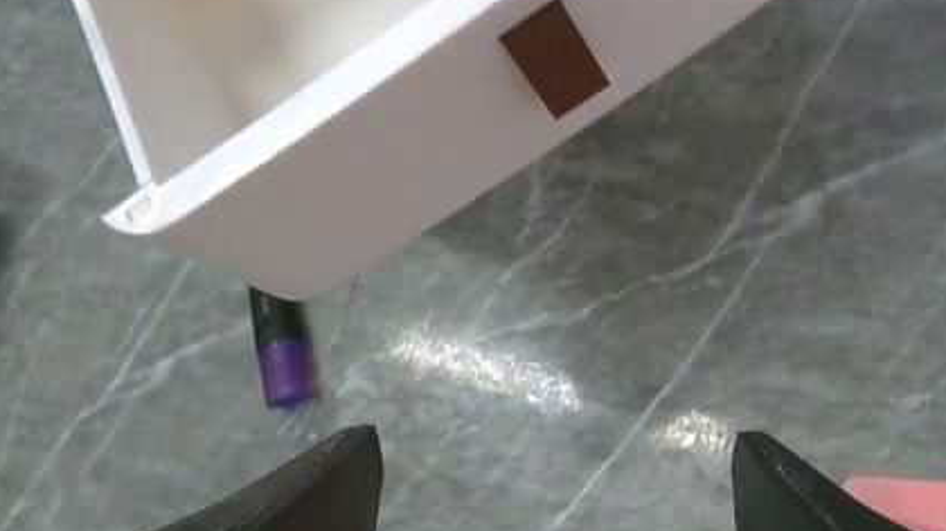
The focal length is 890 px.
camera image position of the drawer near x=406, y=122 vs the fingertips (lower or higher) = higher
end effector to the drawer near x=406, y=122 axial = 0.130 meters
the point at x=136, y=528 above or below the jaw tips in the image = below
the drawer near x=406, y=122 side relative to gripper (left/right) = left
